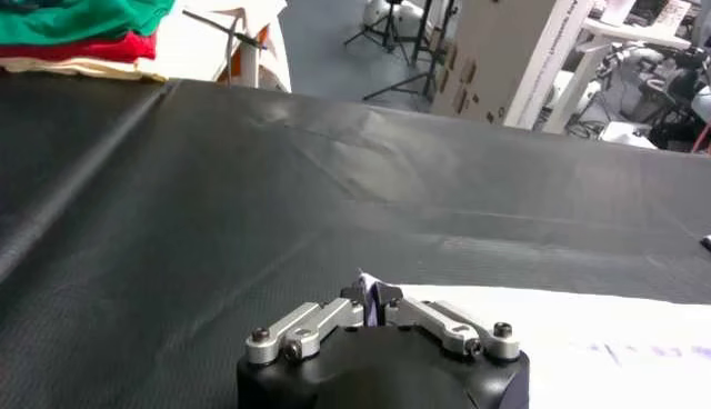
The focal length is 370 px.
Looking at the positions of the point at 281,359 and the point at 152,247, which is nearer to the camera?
the point at 281,359

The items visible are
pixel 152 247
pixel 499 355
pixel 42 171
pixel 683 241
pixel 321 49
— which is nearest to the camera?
pixel 499 355

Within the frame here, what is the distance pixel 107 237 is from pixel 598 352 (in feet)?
1.036

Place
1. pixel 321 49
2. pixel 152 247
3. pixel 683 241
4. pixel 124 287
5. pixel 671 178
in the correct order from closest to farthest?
pixel 124 287
pixel 152 247
pixel 683 241
pixel 671 178
pixel 321 49

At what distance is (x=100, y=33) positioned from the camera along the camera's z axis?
35.6 cm

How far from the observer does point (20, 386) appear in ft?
0.530

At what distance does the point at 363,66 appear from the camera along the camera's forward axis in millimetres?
2705

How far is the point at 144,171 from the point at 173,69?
0.632ft

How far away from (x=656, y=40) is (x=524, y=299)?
1289 millimetres

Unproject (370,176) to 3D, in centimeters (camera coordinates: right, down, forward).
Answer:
(1.3, -2.6, 32.2)

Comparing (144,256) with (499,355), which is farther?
(144,256)

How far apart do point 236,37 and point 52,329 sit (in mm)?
462

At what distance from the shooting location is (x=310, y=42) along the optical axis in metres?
2.873

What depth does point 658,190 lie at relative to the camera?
1.280ft

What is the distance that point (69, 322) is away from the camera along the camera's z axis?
0.607 ft

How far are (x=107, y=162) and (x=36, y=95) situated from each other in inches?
5.17

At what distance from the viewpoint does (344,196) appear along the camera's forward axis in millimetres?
297

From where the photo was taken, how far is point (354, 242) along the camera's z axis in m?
0.261

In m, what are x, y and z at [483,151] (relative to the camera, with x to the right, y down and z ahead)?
(0.136, -0.057, 0.387)

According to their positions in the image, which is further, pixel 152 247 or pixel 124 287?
pixel 152 247

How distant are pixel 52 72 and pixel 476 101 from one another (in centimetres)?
133.2

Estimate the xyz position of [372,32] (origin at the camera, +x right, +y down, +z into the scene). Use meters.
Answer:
(0.154, -1.564, 3.299)

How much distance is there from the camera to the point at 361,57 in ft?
9.298
